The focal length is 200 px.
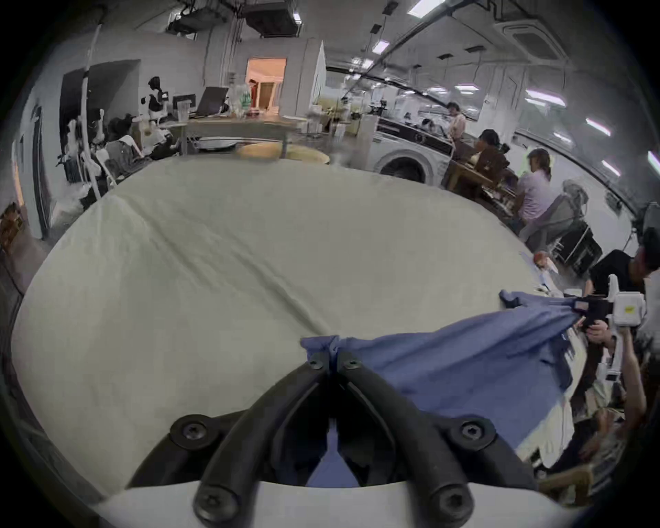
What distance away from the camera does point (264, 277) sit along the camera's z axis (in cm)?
28.2

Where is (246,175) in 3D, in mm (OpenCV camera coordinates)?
(-282, -302, 581)

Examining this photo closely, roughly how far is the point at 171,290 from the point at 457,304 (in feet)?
1.605

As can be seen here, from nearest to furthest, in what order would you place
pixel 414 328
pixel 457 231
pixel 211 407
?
pixel 211 407, pixel 414 328, pixel 457 231

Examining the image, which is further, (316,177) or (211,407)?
(316,177)

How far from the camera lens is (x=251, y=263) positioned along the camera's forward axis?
11.69 inches

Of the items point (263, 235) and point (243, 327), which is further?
point (263, 235)

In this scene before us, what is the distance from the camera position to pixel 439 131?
1.176 m

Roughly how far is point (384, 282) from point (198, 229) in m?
0.368

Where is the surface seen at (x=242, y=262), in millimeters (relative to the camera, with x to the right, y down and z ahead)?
(-140, -4, 294)

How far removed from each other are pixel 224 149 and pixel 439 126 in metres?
3.193

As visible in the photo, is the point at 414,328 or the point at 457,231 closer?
the point at 414,328

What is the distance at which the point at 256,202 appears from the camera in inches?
17.50

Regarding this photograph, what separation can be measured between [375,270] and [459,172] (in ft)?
4.386

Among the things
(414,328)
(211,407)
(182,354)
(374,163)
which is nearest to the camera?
(211,407)

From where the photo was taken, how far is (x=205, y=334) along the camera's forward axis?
0.653 ft

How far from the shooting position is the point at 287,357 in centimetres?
20.7

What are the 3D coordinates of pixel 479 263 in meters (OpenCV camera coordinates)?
(0.419, -0.002, 0.450)

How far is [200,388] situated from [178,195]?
0.501 meters

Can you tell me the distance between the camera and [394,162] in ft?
3.737

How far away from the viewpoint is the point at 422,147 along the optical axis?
3.397ft

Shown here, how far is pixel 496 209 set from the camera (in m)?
1.110

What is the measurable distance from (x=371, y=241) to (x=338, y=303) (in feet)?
0.615
